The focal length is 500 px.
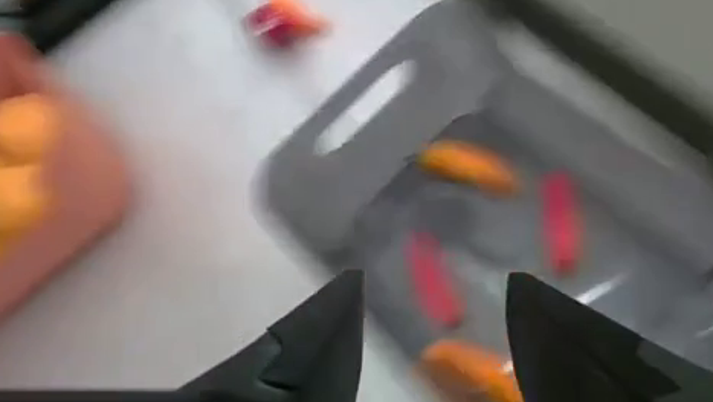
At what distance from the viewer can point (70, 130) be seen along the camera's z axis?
1.052ft

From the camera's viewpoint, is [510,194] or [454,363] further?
[510,194]

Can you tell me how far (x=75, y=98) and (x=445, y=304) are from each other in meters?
0.34

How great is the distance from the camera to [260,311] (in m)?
0.29

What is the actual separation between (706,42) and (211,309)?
0.33 metres

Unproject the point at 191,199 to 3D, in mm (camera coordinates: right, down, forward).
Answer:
(-109, -1, 338)

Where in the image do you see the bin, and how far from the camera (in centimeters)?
[362, 110], 24.4 centimeters

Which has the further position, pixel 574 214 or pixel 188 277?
pixel 188 277

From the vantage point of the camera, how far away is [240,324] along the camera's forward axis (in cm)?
29.0

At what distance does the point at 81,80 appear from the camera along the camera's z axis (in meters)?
0.42

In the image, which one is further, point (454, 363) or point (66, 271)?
point (66, 271)

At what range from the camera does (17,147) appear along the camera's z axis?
33.4cm

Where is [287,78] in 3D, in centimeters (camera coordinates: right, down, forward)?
(-4.8, -8.6, 35.4)

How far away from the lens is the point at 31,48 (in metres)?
0.45

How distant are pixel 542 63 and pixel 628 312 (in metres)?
0.15

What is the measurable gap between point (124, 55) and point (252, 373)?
1.390 feet

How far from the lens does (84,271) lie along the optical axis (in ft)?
1.12

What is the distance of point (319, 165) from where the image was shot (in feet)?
0.81
